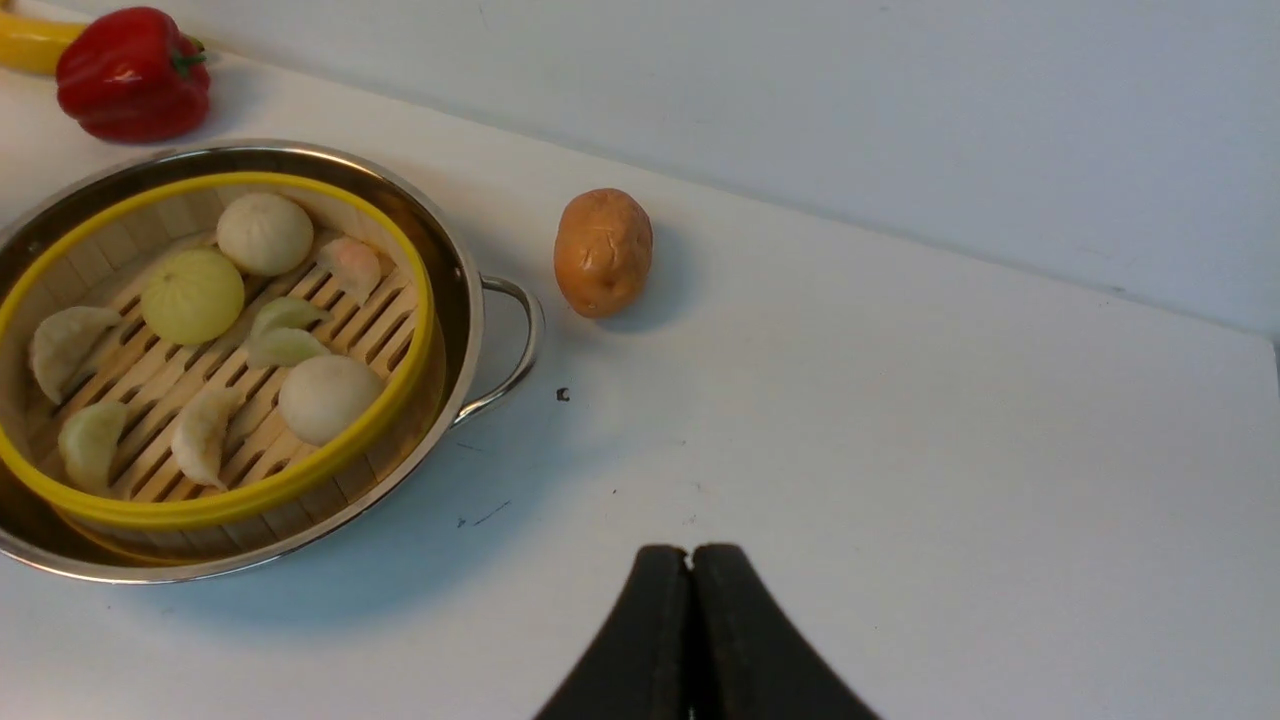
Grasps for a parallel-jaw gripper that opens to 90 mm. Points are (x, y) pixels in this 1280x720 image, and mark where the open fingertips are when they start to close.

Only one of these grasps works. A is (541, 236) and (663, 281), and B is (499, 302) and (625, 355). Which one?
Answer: A

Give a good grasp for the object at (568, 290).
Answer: [[537, 256], [666, 256]]

